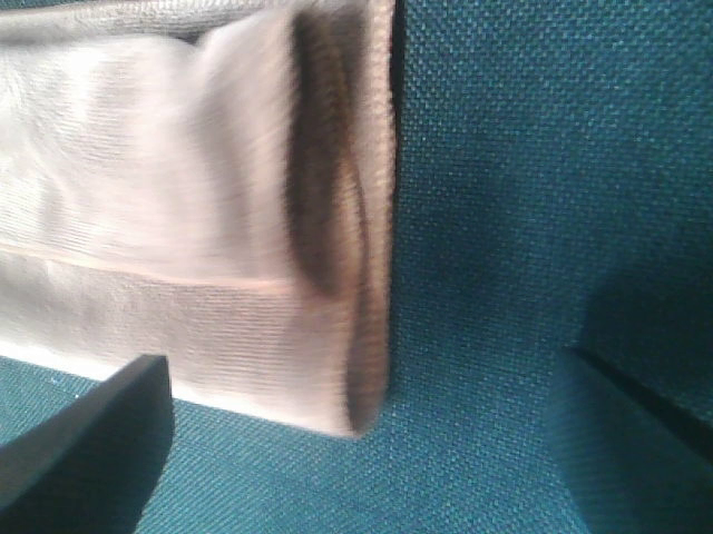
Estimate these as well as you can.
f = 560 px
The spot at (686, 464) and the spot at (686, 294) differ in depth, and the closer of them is the spot at (686, 464).
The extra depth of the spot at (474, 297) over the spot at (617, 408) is 4 cm.
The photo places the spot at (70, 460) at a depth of 8 cm.
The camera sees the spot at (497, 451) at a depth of 14 cm.
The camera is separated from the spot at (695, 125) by 11 cm.
